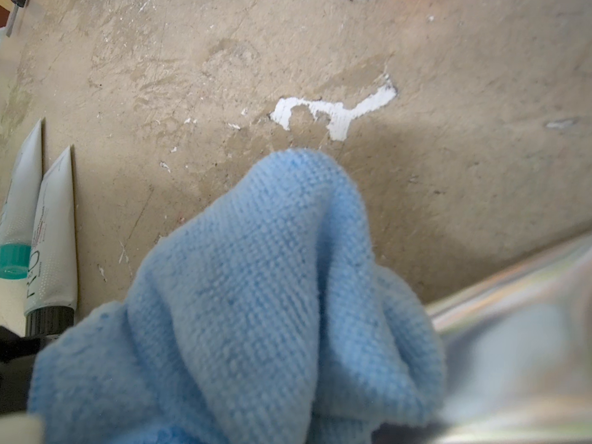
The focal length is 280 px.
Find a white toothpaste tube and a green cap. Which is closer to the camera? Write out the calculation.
White toothpaste tube: at (52, 295), depth ≈ 20.0 cm
Green cap: at (12, 254), depth ≈ 23.6 cm
Depths: 20.0 < 23.6
Answer: white toothpaste tube
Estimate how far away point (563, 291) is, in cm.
9.0
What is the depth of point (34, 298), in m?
0.196
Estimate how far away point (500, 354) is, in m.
0.095
